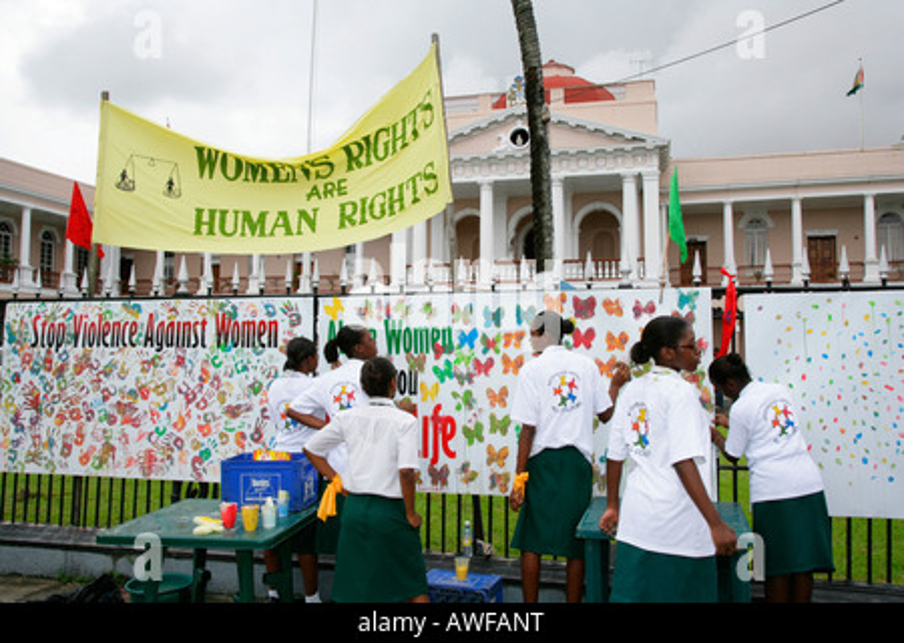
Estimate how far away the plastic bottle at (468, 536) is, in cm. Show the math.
Edges: (466, 520), (468, 557)
Real size: about 24.8 cm
Apparent size = sqrt((468 - 466)^2 + (557 - 520)^2) = 37 px
Focal length: about 680 px
Distance from the camera = focal length * real size / apparent size = 680 * 24.8 / 37 = 455.8 cm
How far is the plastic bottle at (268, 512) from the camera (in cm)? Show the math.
Edges: (268, 496), (268, 529)
Real size: about 17.5 cm
Apparent size = 529 - 496 = 33 px
Distance from the camera = focal length * real size / apparent size = 680 * 17.5 / 33 = 360.6 cm
